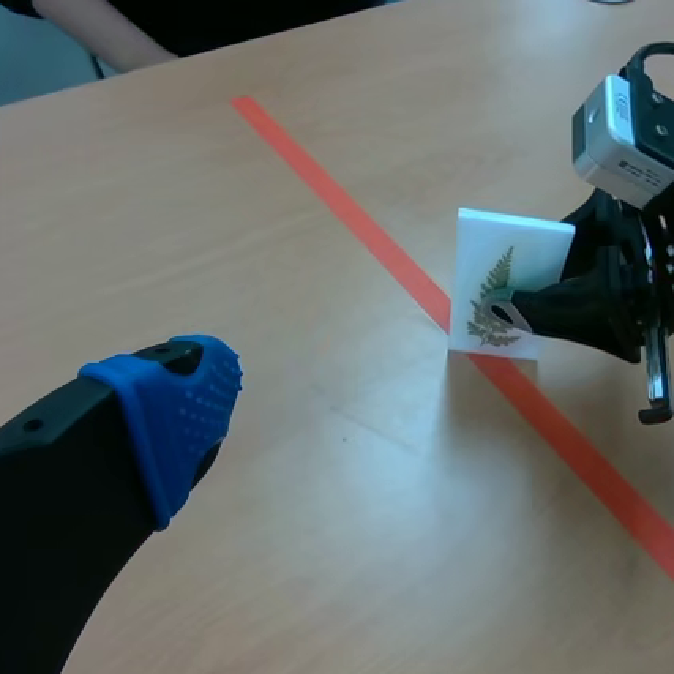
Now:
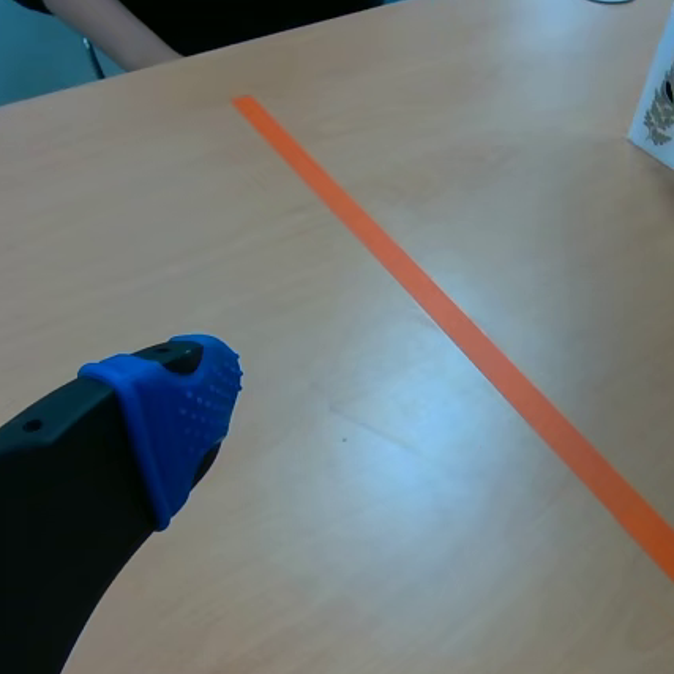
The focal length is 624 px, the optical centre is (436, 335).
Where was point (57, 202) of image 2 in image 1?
[57, 203]
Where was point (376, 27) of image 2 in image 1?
[375, 27]
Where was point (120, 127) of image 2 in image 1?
[120, 127]
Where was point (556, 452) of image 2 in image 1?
[556, 452]
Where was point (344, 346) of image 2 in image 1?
[344, 347]
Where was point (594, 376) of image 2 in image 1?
[593, 377]
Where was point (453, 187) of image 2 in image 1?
[453, 187]
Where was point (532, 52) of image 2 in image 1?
[531, 53]
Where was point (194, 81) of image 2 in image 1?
[194, 81]
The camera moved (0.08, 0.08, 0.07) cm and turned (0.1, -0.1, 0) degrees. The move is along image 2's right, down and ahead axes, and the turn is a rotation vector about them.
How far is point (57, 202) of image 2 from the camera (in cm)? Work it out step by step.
Same point in image 1: (57, 203)
Lens distortion: small
Corrected for the turn = (57, 203) rotated by (-0.1, 0.1, 0) degrees = (59, 204)
Disparity in x = 59 - 57 = 2 px, too small to triangulate
Estimated depth ≈ 45.0 cm
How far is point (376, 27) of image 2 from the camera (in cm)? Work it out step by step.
Same point in image 1: (375, 27)
Lens distortion: small
Corrected for the turn = (375, 27) rotated by (-0.1, 0.1, 0) degrees = (376, 28)
Disparity in y = 28 - 27 = 1 px, too small to triangulate
Estimated depth ≈ 65.0 cm
